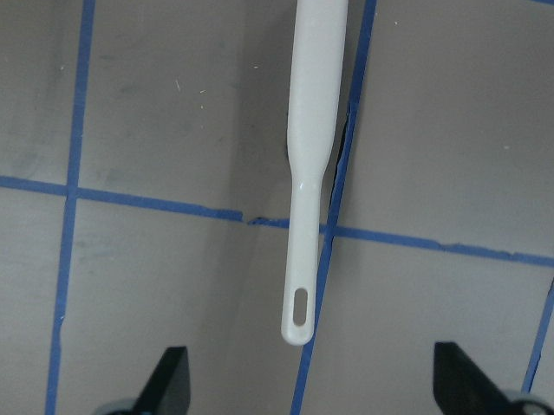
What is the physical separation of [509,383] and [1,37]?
23.03 inches

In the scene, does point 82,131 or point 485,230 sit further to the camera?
point 485,230

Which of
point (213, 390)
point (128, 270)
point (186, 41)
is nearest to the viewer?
point (186, 41)

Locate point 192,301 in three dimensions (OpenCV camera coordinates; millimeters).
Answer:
(-80, 90, 385)

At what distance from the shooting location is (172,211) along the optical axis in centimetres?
37.0

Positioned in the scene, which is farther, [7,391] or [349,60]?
[7,391]

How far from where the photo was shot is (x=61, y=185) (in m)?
0.359

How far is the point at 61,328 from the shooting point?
1.249ft

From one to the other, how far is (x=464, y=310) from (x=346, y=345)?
124 mm

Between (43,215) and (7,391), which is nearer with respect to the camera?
(43,215)

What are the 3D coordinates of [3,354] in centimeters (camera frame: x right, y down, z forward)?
(-26.1, 14.1, 38.1)

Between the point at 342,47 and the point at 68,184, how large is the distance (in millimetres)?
261

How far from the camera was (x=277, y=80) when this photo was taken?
0.357 m

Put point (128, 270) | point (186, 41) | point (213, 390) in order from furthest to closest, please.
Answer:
point (213, 390)
point (128, 270)
point (186, 41)

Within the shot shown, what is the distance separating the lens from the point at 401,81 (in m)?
0.363

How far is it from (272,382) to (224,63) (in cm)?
30.9

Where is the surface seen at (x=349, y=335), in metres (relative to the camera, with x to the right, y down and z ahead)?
(0.073, 0.128, 0.401)

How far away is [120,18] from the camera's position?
0.340m

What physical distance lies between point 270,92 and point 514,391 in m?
0.398

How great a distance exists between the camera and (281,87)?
358 millimetres

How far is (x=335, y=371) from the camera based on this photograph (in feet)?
1.334

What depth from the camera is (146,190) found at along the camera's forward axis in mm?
365

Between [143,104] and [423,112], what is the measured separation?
25.2 cm
